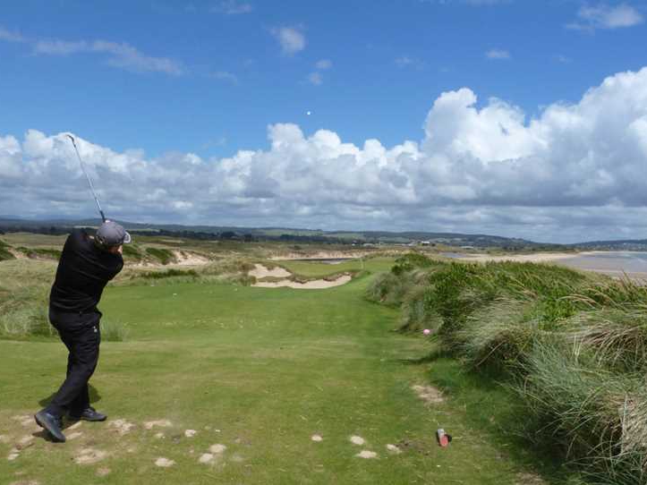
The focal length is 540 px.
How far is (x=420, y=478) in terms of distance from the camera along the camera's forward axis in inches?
195

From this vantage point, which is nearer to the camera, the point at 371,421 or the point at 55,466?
the point at 55,466

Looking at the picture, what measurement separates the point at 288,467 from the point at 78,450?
206 cm

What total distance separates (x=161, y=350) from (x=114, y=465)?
5727mm

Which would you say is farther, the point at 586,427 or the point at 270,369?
the point at 270,369

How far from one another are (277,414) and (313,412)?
474 mm

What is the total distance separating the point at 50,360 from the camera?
901cm

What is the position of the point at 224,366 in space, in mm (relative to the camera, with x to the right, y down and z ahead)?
(-1669, 2084, 8949)

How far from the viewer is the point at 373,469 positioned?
5100mm

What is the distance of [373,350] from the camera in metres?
12.5

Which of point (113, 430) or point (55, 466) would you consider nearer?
point (55, 466)

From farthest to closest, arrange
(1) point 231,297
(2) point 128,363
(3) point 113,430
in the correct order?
(1) point 231,297, (2) point 128,363, (3) point 113,430

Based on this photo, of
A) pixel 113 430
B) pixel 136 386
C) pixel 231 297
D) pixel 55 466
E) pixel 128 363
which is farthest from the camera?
pixel 231 297

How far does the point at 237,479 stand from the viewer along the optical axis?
4679 mm

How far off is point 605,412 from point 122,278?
36046 mm

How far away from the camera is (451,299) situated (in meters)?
11.1

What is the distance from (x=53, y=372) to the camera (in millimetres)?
7983

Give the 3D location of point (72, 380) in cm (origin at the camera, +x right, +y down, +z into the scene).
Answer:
(-271, 149, 571)

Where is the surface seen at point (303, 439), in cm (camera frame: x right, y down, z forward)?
(-21, 210, 569)

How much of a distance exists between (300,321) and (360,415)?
13025mm

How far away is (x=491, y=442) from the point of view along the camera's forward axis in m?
5.84

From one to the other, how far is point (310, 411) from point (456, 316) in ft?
15.5

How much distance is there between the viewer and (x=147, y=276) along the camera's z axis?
38565mm
